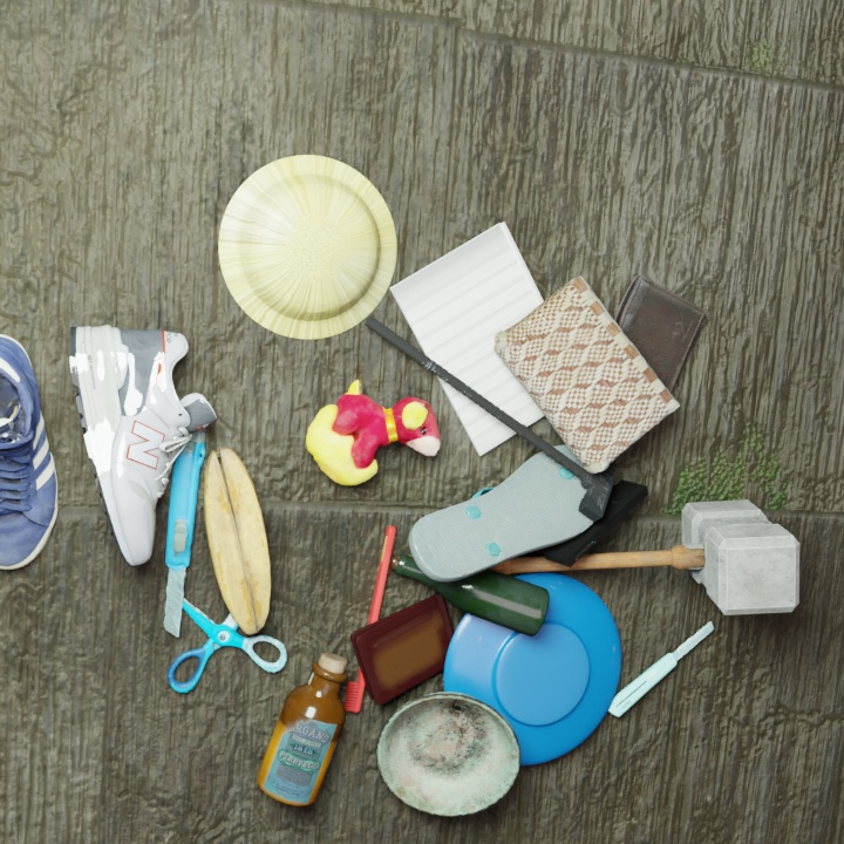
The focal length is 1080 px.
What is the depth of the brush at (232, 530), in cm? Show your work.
Opposite edges: (219, 449), (256, 633)
True size parallel to the image plane ≈ 19.2 cm
Apparent size = √((256 − 219)² + (633 − 449)²) = 188 px
Distance from the camera = focal length × true size ÷ apparent size = 1080 × 19.2 ÷ 188 = 110.3 cm
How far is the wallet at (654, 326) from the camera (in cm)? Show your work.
Opposite edges: (618, 311), (689, 353)
True size parallel to the image plane ≈ 9.3 cm
Apparent size = √((689 − 618)² + (353 − 311)²) = 82 px
Distance from the camera = focal length × true size ÷ apparent size = 1080 × 9.3 ÷ 82 = 122.5 cm
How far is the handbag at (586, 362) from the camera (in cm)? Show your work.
Opposite edges: (534, 310), (635, 442)
True size parallel to the image plane ≈ 17.8 cm
Apparent size = √((635 − 534)² + (442 − 310)²) = 166 px
Distance from the camera = focal length × true size ÷ apparent size = 1080 × 17.8 ÷ 166 = 115.8 cm
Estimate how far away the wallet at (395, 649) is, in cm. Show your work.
Opposite edges: (360, 671), (454, 628)
True size parallel to the image plane ≈ 11.3 cm
Apparent size = √((454 − 360)² + (671 − 628)²) = 103 px
Distance from the camera = focal length × true size ÷ apparent size = 1080 × 11.3 ÷ 103 = 118.5 cm
